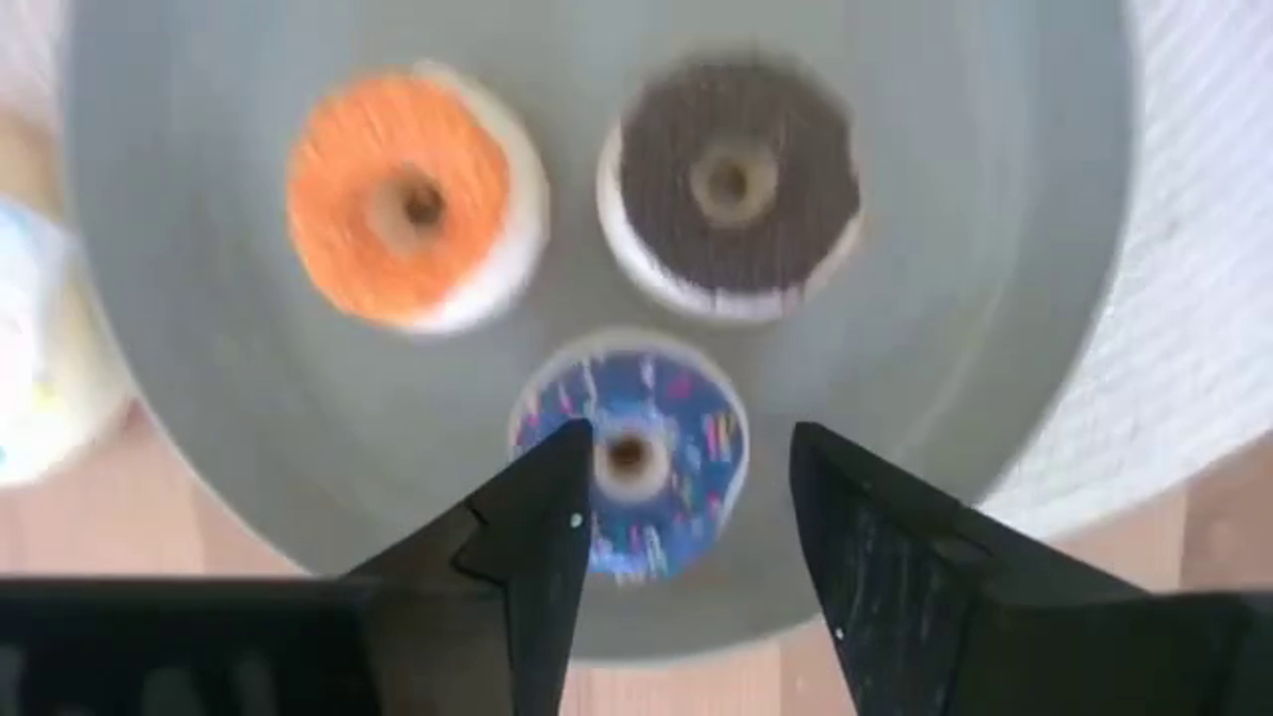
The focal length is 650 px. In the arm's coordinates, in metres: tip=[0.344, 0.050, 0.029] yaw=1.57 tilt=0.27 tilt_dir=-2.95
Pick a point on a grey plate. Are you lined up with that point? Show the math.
Grey plate: pixel (995, 317)
Spot straight below the gripper: (696, 445)
Offset right in the image ≈ 0.063 m
Offset up in the image ≈ 0.024 m
Image right, in the arm's axes = (cos(yaw), sin(yaw)) = (cos(1.57), sin(1.57)) = (0.001, 1.000)
Image up, in the arm's axes = (-sin(yaw), cos(yaw)) = (-1.000, 0.001)
Move = offset right · image right + offset up · image up = 0.063 · (0.001, 1.000) + 0.024 · (-1.000, 0.001) = (-0.024, 0.063) m
Target = tip + move = (0.344, 0.050) + (-0.024, 0.063) = (0.320, 0.113) m
Distance to move = √((-0.024)² + 0.063²) = 0.067 m
Lined up (within 0.02 m)? 0.067 ≥ 0.02, so no
